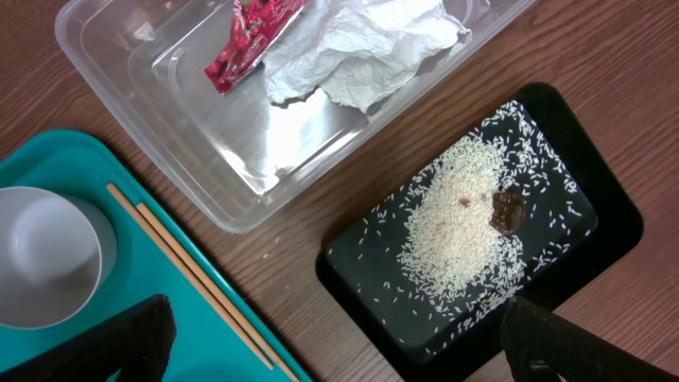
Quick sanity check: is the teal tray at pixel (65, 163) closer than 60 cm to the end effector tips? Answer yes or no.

Yes.

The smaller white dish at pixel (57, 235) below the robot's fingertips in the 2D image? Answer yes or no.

No.

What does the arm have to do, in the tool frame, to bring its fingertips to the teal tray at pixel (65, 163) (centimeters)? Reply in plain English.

You'd move 25.6 cm left, 4.0 cm down and 22.6 cm forward.

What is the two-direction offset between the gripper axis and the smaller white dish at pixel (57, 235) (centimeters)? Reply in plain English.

It's 26.3 cm left and 10.0 cm down.

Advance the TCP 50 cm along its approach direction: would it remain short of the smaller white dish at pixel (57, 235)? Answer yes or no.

No.

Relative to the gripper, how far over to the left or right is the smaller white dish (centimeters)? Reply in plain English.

Estimate: 26.3 cm left.

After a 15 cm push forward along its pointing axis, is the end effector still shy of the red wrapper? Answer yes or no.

Yes.

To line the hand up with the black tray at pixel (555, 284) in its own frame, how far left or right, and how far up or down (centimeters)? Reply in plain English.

You'd move 22.3 cm right and 16.3 cm down.

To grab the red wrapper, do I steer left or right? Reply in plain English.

Going by the photo, left.

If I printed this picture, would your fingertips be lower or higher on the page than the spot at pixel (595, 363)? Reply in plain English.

The fingertips are higher in the picture.

